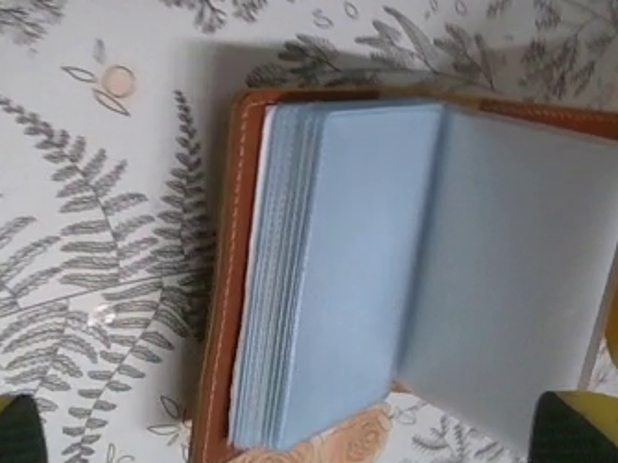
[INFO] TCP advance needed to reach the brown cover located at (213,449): 0.067 m
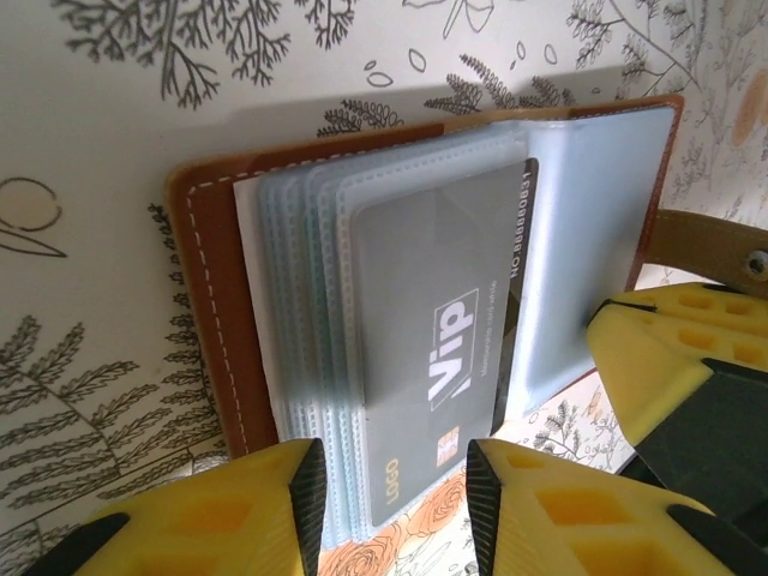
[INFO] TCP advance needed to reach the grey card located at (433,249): 0.019 m
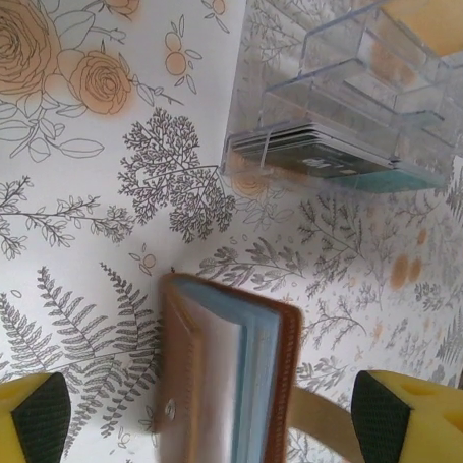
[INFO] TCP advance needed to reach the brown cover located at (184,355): 0.079 m
